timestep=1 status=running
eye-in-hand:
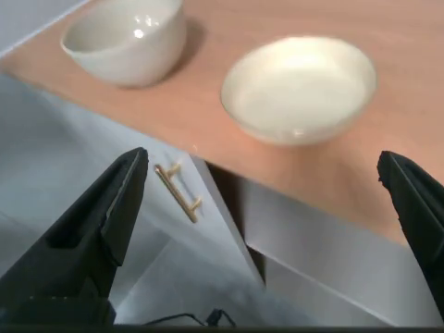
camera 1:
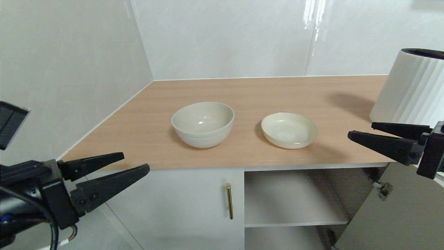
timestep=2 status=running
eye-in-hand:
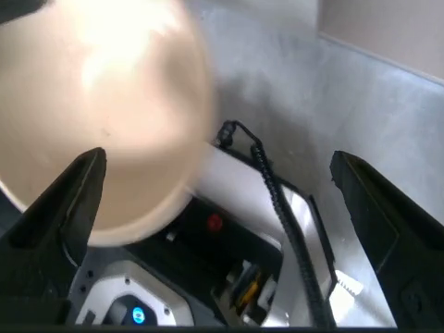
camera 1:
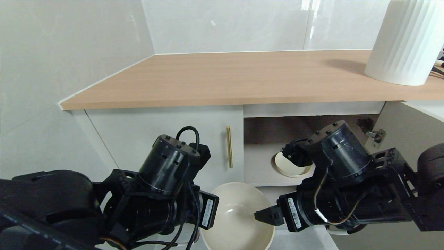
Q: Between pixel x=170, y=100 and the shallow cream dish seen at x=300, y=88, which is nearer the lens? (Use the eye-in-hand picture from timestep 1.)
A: the shallow cream dish seen at x=300, y=88
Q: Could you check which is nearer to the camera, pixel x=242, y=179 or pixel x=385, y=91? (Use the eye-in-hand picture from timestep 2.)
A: pixel x=242, y=179
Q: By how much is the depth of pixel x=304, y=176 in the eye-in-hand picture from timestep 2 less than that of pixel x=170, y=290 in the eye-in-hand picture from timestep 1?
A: 32.3 cm
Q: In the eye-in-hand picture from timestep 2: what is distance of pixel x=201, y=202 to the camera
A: ~55.1 cm
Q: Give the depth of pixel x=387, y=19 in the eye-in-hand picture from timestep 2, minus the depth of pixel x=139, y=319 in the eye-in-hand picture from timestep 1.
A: -48.3 cm
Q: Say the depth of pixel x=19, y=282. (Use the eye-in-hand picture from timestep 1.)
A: ~7.3 cm
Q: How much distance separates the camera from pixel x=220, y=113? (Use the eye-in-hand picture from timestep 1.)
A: ~33.5 cm
